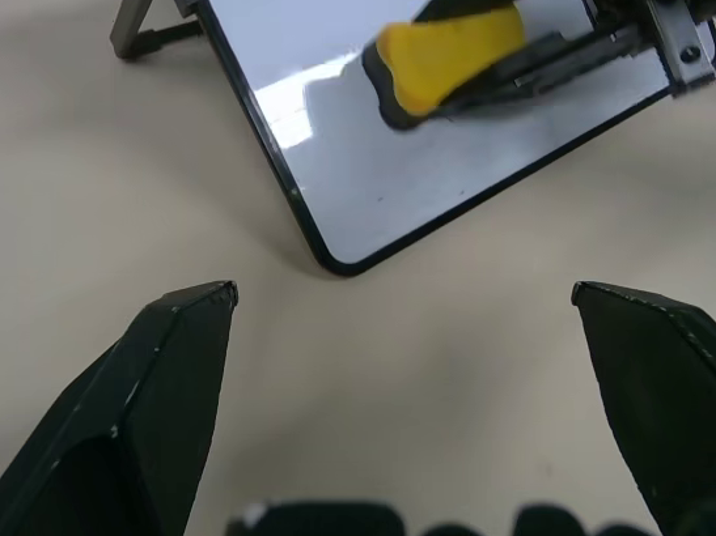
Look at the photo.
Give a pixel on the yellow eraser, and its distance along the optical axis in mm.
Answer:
450,46, 174 mm
